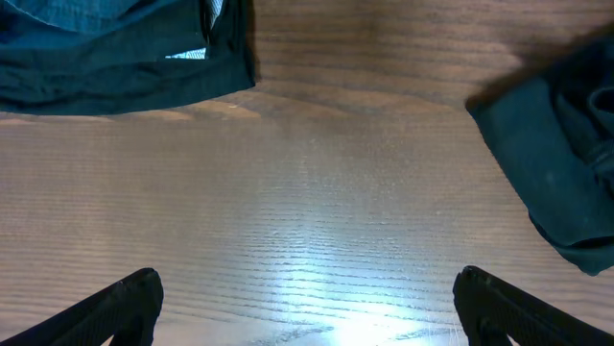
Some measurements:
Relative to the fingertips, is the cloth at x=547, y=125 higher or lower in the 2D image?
higher

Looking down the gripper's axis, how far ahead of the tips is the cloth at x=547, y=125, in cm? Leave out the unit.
14.7

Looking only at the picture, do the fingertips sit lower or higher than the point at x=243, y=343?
higher

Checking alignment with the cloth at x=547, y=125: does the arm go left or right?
right

